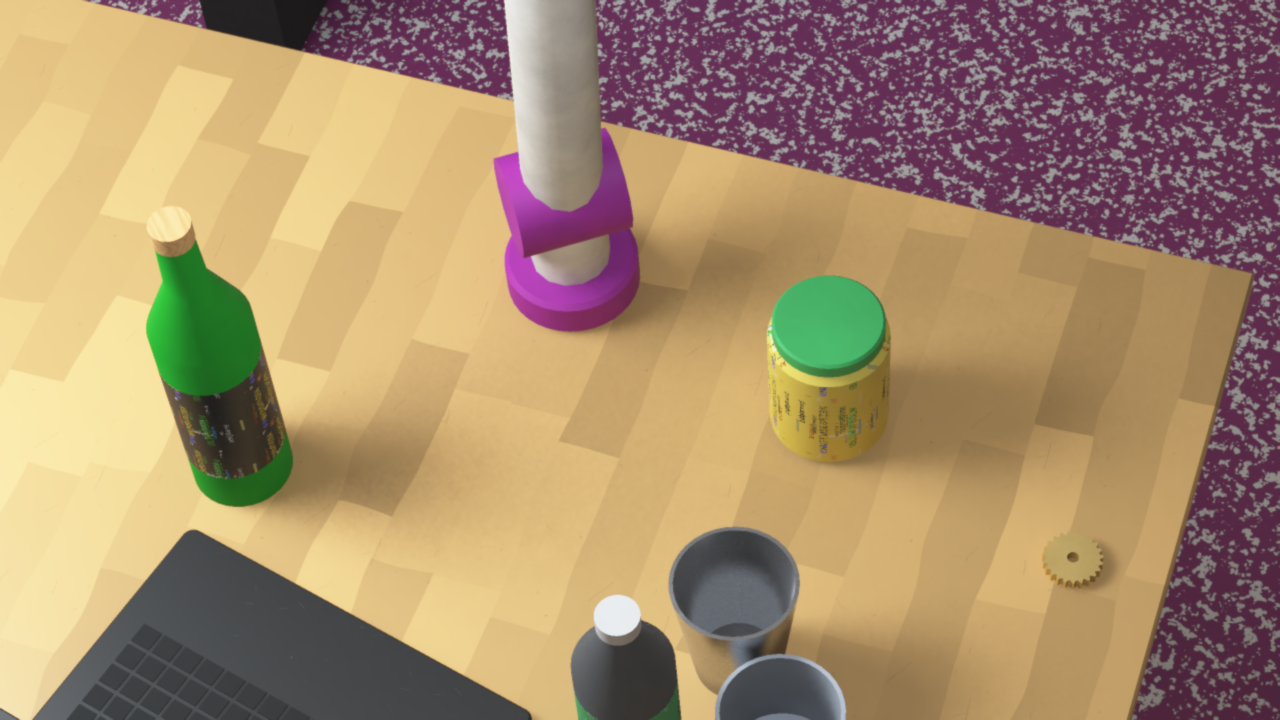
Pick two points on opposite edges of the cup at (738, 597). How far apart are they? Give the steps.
True size ~ 9.6 cm
Opposite edges: (714, 529), (759, 656)
Apparent size = sqrt((759 - 714)**2 + (656 - 529)**2) = 135 px
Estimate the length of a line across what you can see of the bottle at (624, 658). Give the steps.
True size ~ 6.8 cm
Opposite edges: (571, 664), (674, 654)
Apparent size = sqrt((674 - 571)**2 + (664 - 654)**2) = 103 px
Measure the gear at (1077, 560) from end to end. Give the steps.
True size ~ 4.3 cm
Opposite edges: (1042, 556), (1102, 563)
Apparent size = sqrt((1102 - 1042)**2 + (563 - 556)**2) = 60 px
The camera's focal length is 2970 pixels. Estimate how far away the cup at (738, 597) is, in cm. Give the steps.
Depth = focal length * true size / apparent size = 2970 * 9.6 / 135 = 211.2 cm
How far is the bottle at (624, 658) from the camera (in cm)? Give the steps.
Depth = focal length * true size / apparent size = 2970 * 6.8 / 103 = 196.1 cm
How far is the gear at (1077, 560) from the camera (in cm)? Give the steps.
Depth = focal length * true size / apparent size = 2970 * 4.3 / 60 = 212.8 cm
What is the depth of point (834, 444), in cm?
218.9
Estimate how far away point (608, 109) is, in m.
3.28
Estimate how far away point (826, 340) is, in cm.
212.5
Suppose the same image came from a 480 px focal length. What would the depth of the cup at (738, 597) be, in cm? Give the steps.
Depth = focal length * true size / apparent size = 480 * 9.6 / 135 = 34.1 cm
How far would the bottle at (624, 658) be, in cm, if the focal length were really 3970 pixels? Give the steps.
Depth = focal length * true size / apparent size = 3970 * 6.8 / 103 = 262.1 cm
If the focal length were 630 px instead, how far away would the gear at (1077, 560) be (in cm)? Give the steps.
Depth = focal length * true size / apparent size = 630 * 4.3 / 60 = 45.1 cm
